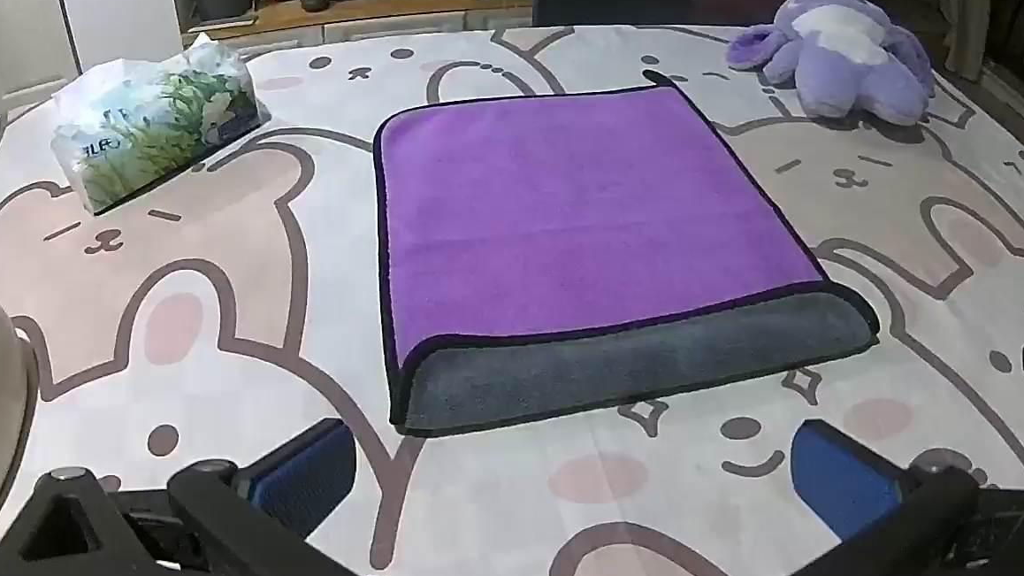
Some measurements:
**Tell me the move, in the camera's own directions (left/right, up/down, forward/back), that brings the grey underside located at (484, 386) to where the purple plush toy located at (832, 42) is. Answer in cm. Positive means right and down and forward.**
[31, -29, 27]

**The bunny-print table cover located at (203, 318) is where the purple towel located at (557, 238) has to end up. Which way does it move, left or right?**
left

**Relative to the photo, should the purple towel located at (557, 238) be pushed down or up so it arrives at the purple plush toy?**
up

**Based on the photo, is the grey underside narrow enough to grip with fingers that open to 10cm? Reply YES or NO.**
YES

